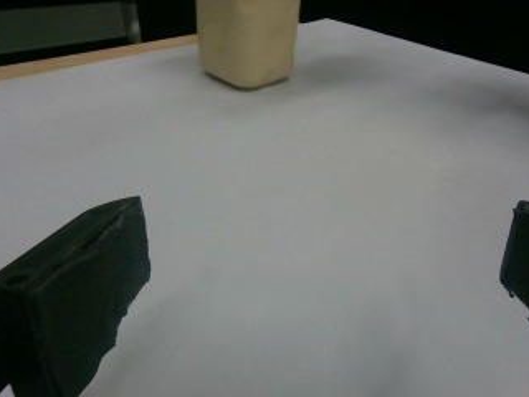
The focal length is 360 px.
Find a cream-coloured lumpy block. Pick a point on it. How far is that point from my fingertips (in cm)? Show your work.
Where the fingertips would meet: pixel (321, 222), depth ~ 11.4 cm
Cream-coloured lumpy block: pixel (248, 28), depth ~ 32.9 cm
Ahead = object depth - fingertip depth = 32.9 - 11.4 = 21.5 cm
Right of the fingertips ~ -4.8 cm
Down from the fingertips ~ -16.4 cm
Straight-line distance = sqrt(ahead**2 + right**2 + down**2) = sqrt(21.5**2 + (-4.8)**2 + (-16.4)**2) = 27.5 cm
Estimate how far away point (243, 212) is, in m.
0.224
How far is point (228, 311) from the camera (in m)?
0.168
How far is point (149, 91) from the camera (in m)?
0.350
